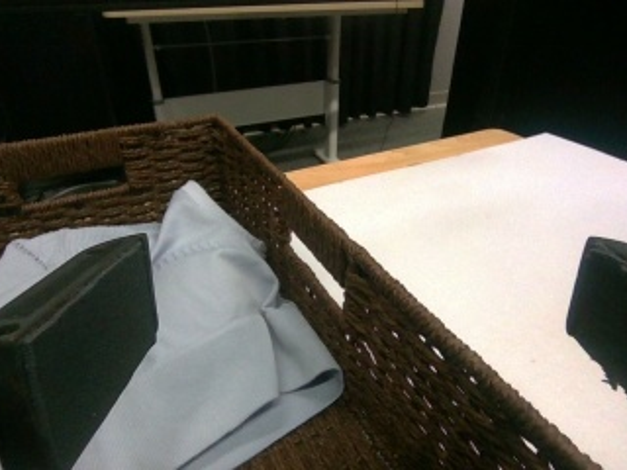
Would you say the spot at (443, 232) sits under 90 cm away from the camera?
Yes.

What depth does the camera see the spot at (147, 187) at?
38.1 cm.

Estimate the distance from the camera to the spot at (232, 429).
23.7 cm.

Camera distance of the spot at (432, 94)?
277.2 cm.

